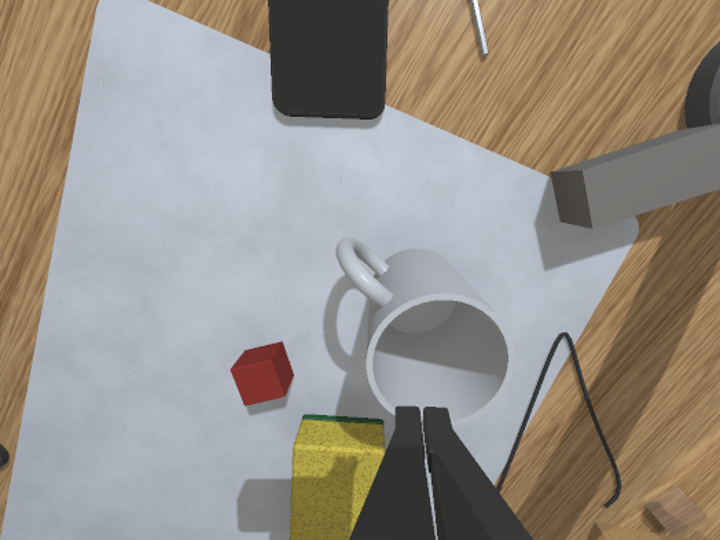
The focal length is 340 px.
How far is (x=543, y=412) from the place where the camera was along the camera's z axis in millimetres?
285

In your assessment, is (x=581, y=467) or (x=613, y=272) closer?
(x=613, y=272)

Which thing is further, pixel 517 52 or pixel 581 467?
pixel 581 467

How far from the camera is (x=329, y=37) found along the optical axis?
0.21 metres

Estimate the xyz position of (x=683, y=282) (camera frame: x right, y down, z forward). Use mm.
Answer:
(253, 9, 251)

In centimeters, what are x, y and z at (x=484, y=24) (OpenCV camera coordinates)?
(8.1, -16.1, 21.6)

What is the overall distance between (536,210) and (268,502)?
0.34 m

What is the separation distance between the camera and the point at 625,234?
0.799ft

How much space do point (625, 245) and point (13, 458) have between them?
0.54 m

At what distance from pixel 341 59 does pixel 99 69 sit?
160mm

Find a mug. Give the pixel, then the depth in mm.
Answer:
(429, 334), 259 mm

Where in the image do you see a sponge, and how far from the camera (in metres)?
(331, 480), 0.263 metres

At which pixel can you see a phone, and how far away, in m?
(329, 25), 0.213 m

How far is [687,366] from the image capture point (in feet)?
0.88

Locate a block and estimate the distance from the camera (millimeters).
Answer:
(263,374), 251 millimeters

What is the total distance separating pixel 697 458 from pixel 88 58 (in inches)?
22.53

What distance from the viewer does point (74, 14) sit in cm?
22.8

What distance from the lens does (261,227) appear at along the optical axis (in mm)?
256

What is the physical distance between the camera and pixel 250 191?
0.25m

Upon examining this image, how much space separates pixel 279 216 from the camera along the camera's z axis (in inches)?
9.96
